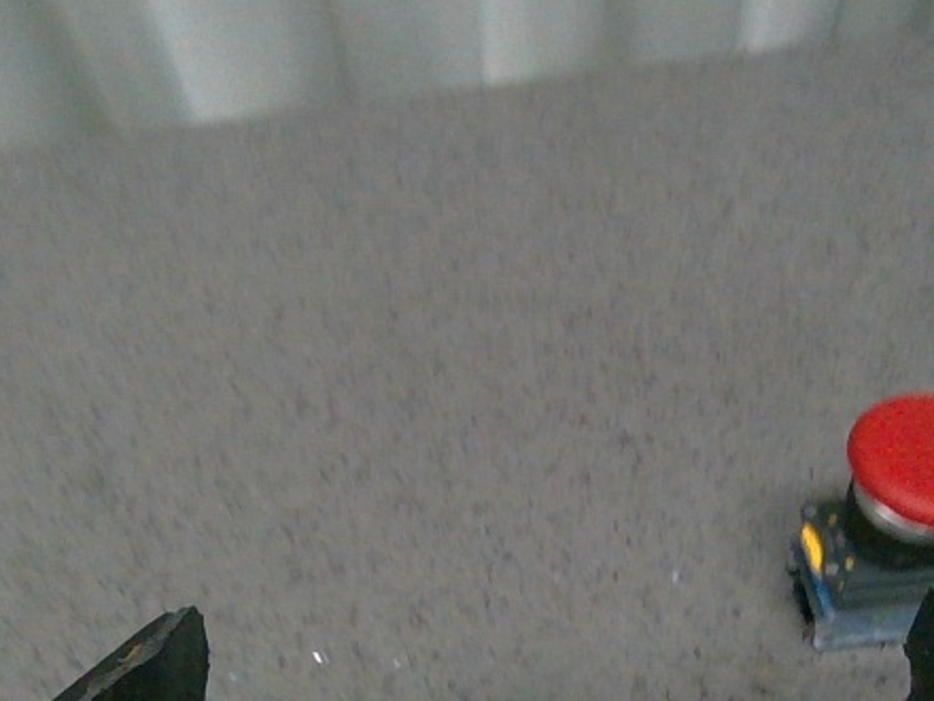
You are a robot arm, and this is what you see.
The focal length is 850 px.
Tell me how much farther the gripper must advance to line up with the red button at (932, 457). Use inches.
3.5 inches
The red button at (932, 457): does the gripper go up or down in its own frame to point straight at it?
down
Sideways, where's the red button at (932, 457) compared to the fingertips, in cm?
9.8 centimetres to the right
